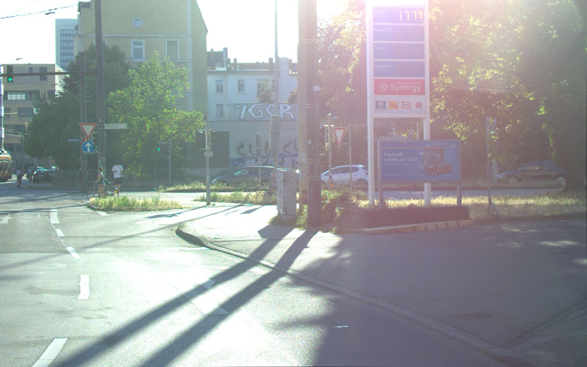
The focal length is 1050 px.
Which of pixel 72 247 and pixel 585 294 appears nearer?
pixel 585 294

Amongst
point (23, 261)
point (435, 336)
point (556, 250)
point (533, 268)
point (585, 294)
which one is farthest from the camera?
point (23, 261)

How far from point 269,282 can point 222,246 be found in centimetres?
706

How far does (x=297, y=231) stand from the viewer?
24227 mm

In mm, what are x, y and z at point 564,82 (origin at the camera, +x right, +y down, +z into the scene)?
(8420, -2993, 32317)

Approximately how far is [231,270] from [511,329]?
7496mm

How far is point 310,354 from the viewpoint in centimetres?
891

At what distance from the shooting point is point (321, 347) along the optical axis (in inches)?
366

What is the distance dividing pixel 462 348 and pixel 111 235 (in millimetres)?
17492

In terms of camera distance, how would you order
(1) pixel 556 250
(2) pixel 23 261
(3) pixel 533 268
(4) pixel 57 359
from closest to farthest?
1. (4) pixel 57 359
2. (3) pixel 533 268
3. (1) pixel 556 250
4. (2) pixel 23 261

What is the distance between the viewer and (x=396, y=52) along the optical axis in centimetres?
2949

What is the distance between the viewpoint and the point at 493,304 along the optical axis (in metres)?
11.8

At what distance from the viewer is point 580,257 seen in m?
15.5

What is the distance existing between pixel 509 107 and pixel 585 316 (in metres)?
24.4

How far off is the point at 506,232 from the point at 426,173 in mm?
2598

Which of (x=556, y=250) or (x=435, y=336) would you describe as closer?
(x=435, y=336)

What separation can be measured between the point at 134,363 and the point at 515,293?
18.0 ft

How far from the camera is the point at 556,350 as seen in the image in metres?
8.80

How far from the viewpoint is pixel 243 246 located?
21571 millimetres

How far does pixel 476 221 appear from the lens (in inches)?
890

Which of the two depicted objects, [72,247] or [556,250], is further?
[72,247]

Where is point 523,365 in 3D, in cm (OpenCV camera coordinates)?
(180, 143, 815)

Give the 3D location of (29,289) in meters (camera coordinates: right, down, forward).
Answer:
(-3.53, 1.47, 14.13)
